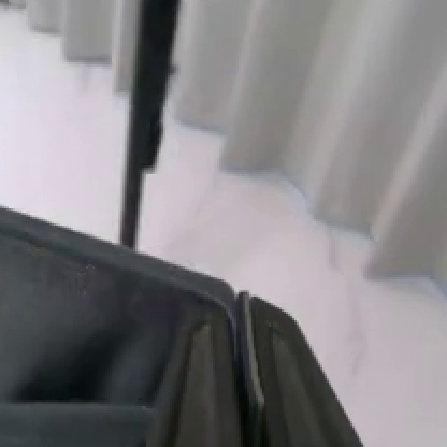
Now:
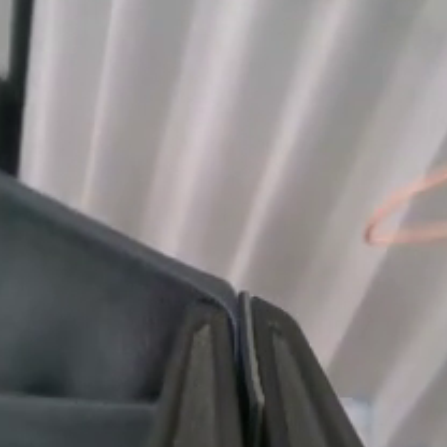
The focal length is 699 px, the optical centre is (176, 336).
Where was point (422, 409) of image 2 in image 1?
out of view
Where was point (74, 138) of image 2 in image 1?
[225, 37]
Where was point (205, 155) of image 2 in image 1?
[373, 53]
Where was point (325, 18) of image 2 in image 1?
out of view
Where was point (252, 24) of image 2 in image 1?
out of view
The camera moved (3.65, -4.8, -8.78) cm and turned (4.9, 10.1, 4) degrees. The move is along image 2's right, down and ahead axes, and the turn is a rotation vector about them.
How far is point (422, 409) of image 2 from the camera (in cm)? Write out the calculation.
Match in image 1: out of view, so can't triangulate
Depth ≈ 138.1 cm
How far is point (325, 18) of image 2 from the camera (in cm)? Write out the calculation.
Match in image 1: out of view, so can't triangulate
Depth ≈ 114.3 cm
